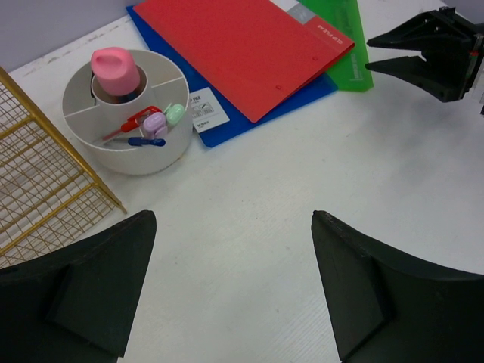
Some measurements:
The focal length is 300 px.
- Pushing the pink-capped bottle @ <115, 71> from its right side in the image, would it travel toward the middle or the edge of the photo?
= the edge
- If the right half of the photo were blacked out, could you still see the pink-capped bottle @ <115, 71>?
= yes
